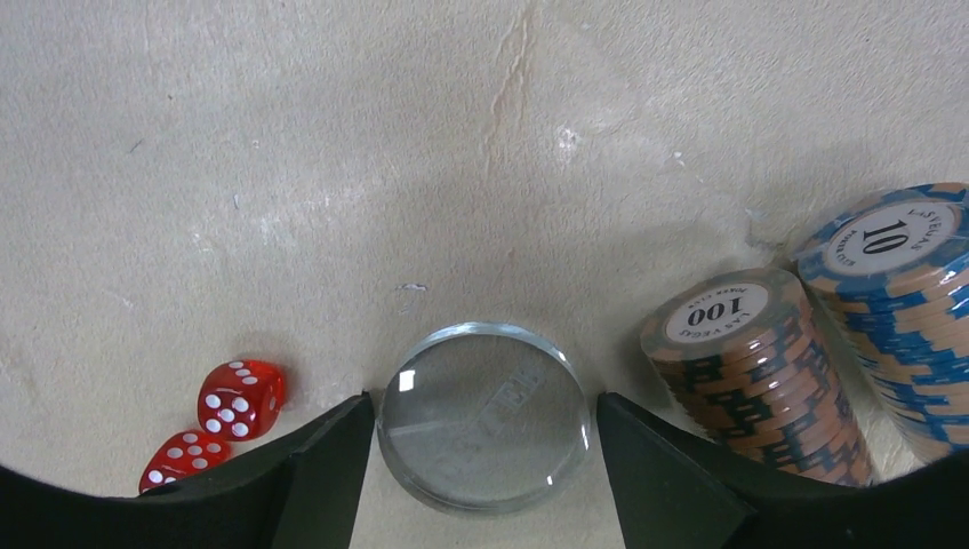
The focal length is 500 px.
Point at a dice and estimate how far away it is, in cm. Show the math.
Position in the image: (243, 388)
Endpoints: (241, 360), (241, 440)
Apparent span = 440 - 360 = 80 px
Actual span ≈ 2.2 cm
Depth = focal length × actual span / apparent span = 500 × 2.2 / 80 = 13.8 cm
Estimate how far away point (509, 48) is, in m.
0.13
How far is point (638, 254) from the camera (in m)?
0.14
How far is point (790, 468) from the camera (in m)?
0.12
